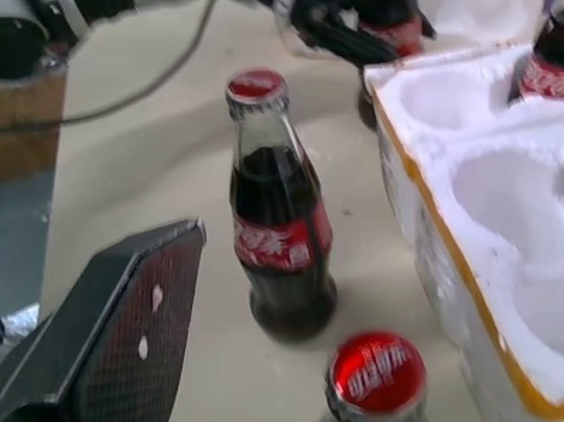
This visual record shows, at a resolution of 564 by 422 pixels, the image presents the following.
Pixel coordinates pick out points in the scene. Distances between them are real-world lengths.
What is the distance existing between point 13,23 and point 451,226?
0.316m

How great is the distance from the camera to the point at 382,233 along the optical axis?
412mm

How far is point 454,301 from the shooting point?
0.304 m

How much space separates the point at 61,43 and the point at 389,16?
9.82 inches

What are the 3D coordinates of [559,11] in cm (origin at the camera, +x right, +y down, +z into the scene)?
(17.7, -12.7, 34.2)

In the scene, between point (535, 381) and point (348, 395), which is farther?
point (535, 381)

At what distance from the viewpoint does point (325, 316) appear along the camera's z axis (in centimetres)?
35.3

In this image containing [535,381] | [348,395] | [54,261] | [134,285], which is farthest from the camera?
[54,261]

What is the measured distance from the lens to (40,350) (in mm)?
63

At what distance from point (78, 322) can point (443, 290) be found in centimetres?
28.5

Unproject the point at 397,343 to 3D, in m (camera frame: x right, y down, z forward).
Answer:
(0.035, 0.040, 0.164)

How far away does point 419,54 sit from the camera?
1.512 feet

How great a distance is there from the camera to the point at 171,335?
8.4 cm

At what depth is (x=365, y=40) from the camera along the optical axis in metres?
0.432

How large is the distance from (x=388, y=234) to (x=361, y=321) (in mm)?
77

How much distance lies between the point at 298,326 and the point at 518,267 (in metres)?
0.142

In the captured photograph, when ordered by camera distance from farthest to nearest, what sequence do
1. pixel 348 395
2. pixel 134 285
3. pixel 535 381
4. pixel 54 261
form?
pixel 54 261
pixel 535 381
pixel 348 395
pixel 134 285

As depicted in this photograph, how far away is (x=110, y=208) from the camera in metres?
0.471

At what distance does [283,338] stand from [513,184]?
17.0 centimetres

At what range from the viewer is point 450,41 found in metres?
0.539

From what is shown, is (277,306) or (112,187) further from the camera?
(112,187)

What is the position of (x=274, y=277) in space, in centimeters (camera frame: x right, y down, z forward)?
(-0.3, 3.7, 31.3)

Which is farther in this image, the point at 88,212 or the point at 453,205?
the point at 88,212
